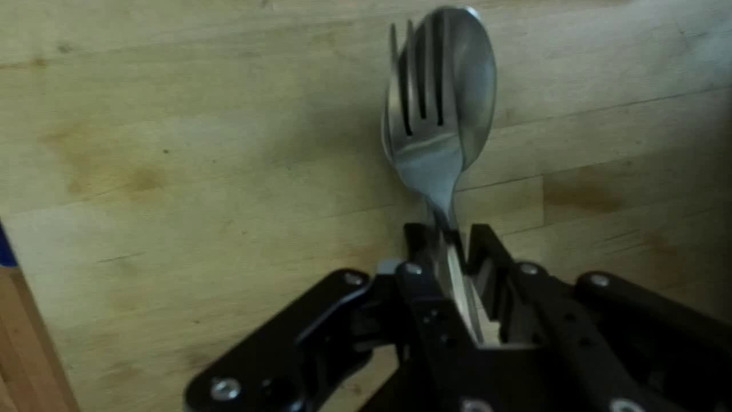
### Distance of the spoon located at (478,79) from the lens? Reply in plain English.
Roughly 142 mm.

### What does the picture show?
A black robot gripper is at the handles of a metal fork and spoon, with the fork lying over the spoon on a wooden surface.

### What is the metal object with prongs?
It is a fork.

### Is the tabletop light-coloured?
Yes, the tabletop is a light wood colour.

